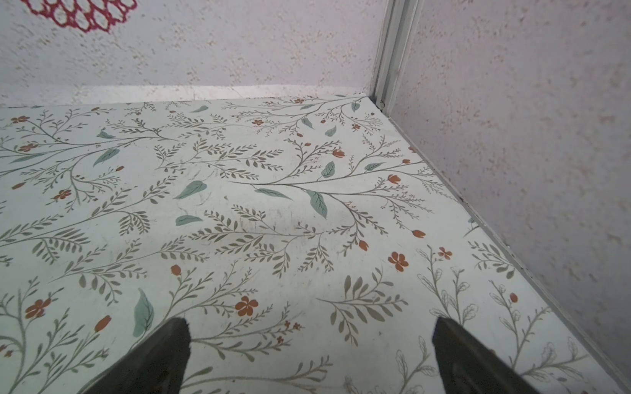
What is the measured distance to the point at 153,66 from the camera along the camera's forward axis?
397 millimetres

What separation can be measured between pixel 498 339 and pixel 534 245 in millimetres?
141

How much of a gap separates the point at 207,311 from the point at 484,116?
0.354 meters

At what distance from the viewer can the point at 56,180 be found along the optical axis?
257 mm

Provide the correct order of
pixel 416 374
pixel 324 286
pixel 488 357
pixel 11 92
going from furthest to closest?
pixel 11 92 > pixel 324 286 > pixel 416 374 > pixel 488 357

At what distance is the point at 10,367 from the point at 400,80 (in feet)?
1.758

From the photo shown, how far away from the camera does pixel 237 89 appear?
448 mm

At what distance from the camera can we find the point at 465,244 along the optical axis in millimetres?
245

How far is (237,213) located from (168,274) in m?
0.075

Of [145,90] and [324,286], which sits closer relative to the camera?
[324,286]

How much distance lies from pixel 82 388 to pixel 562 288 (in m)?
0.388

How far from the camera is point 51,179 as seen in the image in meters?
0.258

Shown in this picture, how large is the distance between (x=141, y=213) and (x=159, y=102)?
0.224 meters

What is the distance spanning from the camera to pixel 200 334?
0.173m

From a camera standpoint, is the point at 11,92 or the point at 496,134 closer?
the point at 496,134

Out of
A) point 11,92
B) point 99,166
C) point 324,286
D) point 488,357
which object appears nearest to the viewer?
point 488,357

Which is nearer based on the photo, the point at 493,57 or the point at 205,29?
the point at 493,57

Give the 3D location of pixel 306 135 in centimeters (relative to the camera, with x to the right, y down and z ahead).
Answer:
(-1.2, -8.0, 35.4)

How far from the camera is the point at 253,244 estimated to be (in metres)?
0.226

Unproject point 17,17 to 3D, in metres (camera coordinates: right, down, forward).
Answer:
(-0.390, -0.221, 0.322)

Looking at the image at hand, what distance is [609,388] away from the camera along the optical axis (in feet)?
0.567

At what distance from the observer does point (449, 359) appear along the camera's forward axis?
3.45 inches

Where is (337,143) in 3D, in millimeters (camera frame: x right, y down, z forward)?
(30, -68, 346)
